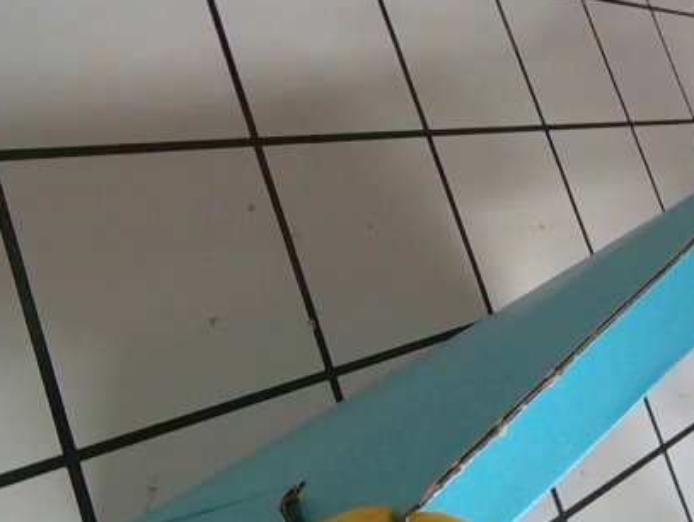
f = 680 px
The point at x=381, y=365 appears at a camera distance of 0.282 m.
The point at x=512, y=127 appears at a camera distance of 0.387 m.
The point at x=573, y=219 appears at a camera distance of 0.392 m.
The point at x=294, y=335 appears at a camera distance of 0.265 m.
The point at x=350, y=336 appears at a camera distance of 0.279 m.
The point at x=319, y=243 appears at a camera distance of 0.286 m.
